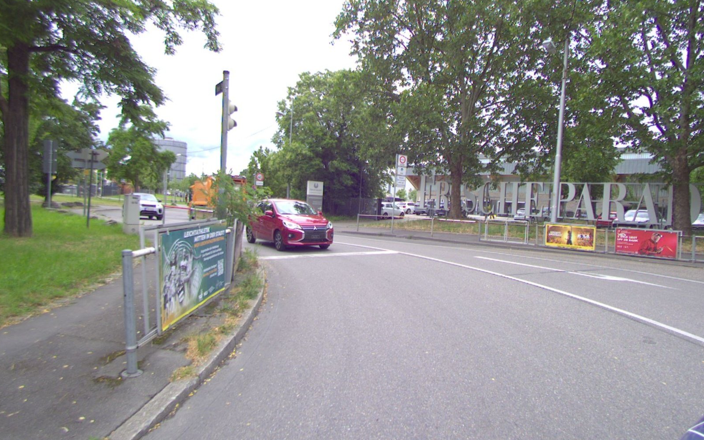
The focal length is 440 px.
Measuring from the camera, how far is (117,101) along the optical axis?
10580mm

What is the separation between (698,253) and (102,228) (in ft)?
63.0

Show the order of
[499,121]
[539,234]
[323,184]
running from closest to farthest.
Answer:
1. [539,234]
2. [499,121]
3. [323,184]

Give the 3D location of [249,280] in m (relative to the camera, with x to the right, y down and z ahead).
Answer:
(-1.57, 0.89, 6.74)

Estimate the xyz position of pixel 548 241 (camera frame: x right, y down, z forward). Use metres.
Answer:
(7.94, 0.84, 17.72)

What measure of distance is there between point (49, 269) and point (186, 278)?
10.8ft

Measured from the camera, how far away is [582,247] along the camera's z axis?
666 inches

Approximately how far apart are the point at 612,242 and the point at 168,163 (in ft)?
181

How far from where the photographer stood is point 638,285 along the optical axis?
8.17 m

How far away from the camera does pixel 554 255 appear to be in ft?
46.1

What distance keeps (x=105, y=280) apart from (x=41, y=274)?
80 centimetres

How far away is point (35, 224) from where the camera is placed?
12.1 metres

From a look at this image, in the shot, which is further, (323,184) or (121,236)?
(323,184)

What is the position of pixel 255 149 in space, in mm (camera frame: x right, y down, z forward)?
(-11059, -7783, 50112)

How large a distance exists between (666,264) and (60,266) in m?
15.0

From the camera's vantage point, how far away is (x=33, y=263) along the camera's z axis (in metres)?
6.62

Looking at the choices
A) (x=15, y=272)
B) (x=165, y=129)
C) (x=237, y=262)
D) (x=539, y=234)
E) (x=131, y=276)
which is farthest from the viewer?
(x=165, y=129)

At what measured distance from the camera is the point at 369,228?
2589 cm

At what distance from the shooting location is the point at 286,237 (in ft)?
40.3

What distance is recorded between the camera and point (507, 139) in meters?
28.0

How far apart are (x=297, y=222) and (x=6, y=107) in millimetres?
7127

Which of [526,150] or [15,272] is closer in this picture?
[15,272]

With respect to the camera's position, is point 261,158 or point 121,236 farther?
point 261,158
